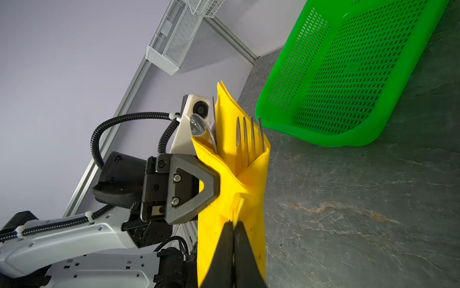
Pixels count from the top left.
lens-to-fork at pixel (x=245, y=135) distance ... 11.5 centimetres.
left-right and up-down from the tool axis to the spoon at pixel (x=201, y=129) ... 2.6 centimetres to the left, then 2.9 centimetres up.
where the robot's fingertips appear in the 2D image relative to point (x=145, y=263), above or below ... Above.
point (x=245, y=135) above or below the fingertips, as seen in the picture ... Above.
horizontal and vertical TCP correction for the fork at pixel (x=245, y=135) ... 1.1 centimetres to the right, then 3.7 centimetres up.
